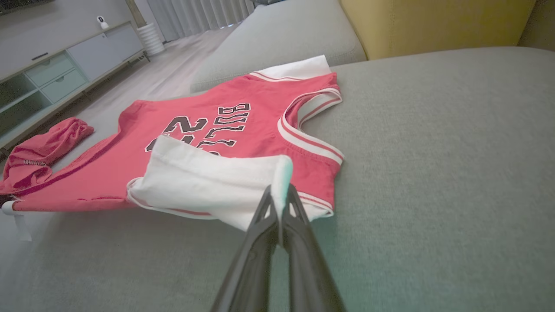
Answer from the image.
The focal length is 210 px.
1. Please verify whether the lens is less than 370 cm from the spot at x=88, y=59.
yes
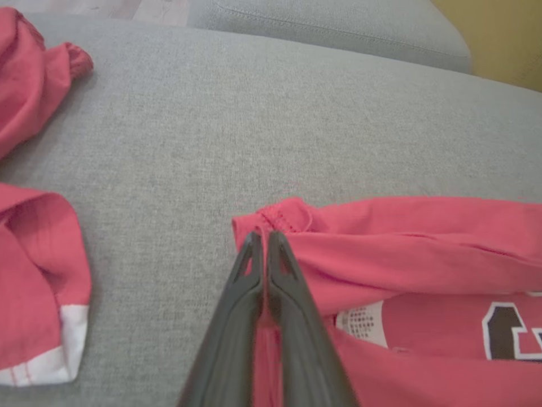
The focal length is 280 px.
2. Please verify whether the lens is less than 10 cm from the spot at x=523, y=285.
no
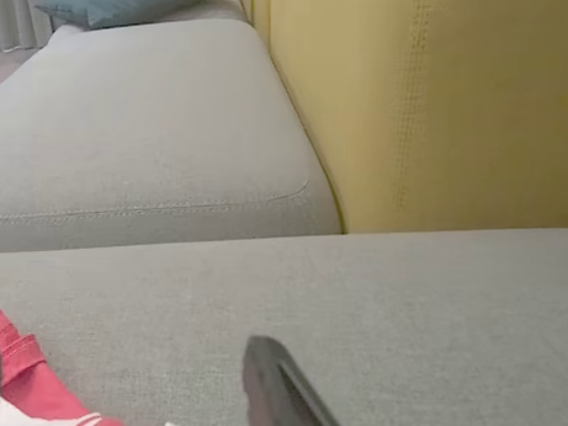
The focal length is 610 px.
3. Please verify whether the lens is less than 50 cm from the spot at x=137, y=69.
no
